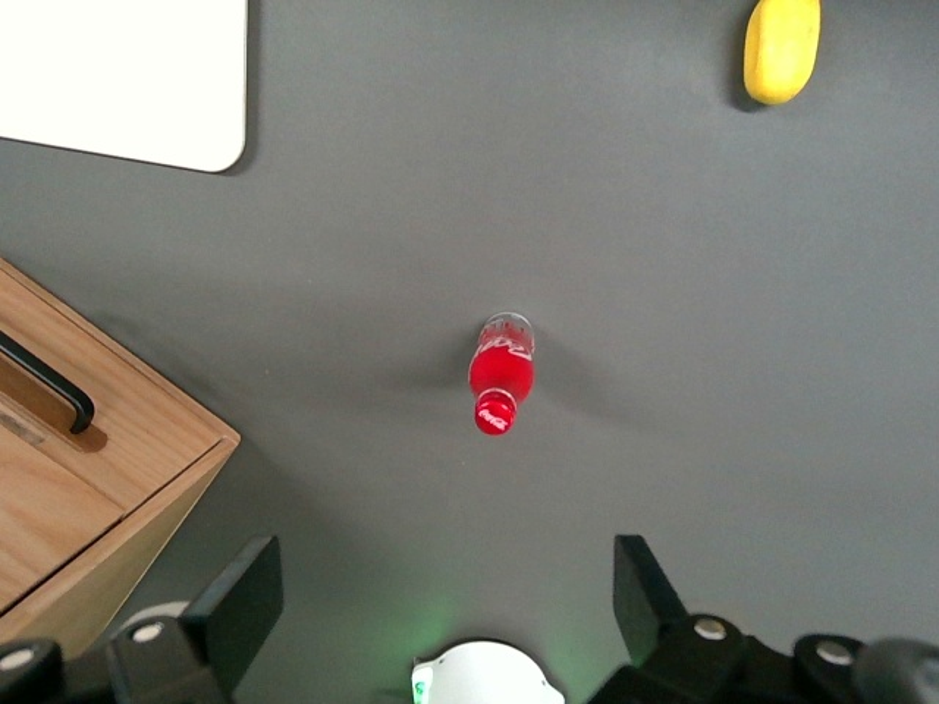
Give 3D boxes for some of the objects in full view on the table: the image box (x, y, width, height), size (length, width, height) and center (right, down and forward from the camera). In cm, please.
red soda bottle: [468, 312, 66, 124], [4.6, 4.2, 18.7], [3.0, 0.5, 46.2] cm

